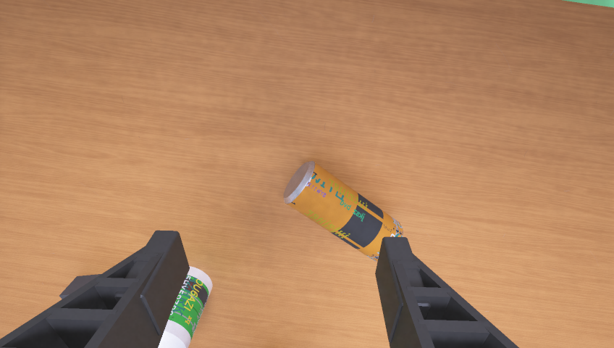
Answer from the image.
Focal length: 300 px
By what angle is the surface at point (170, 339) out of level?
53 deg
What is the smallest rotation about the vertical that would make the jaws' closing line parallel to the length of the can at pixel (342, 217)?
37 deg
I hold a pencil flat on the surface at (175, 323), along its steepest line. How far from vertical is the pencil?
1 deg
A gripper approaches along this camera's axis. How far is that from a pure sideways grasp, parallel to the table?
60 deg
